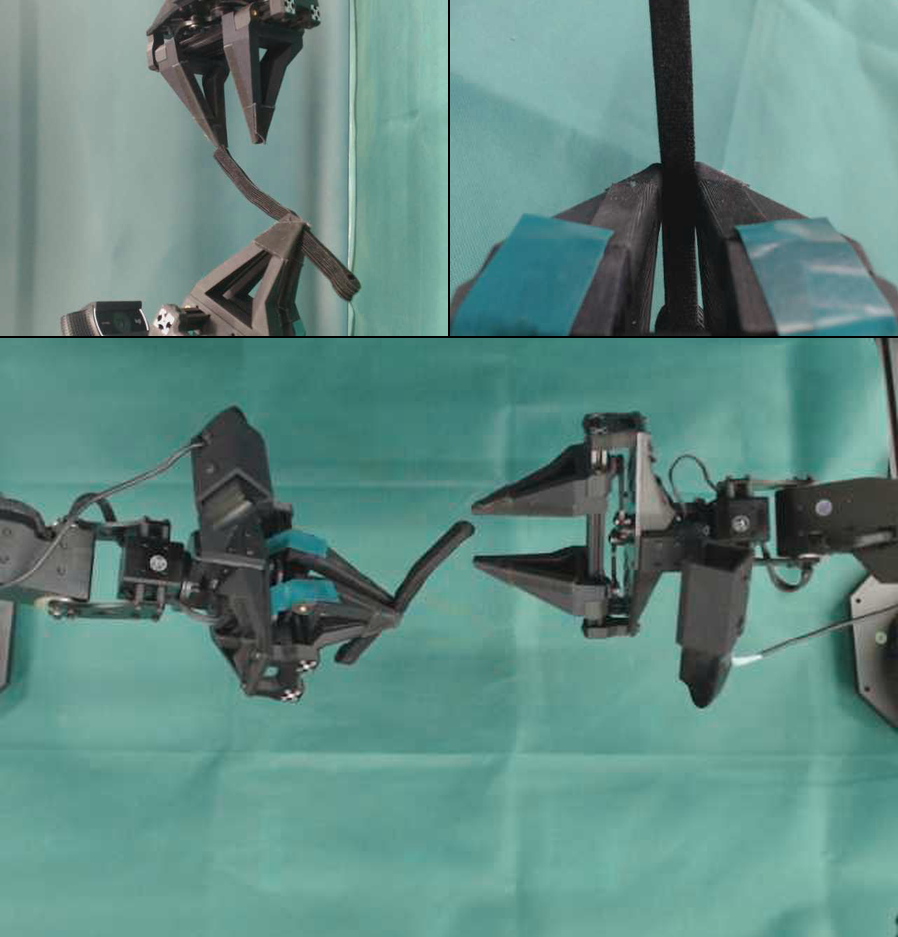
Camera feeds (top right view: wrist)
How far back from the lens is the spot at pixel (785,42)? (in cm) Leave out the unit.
46.8
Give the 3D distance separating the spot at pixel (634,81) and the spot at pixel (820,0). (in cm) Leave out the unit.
26.9
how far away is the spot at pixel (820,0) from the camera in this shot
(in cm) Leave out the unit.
52.5
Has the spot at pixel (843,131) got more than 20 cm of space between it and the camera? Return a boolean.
true
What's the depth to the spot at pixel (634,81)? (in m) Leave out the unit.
0.355
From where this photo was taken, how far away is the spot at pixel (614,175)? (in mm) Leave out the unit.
314
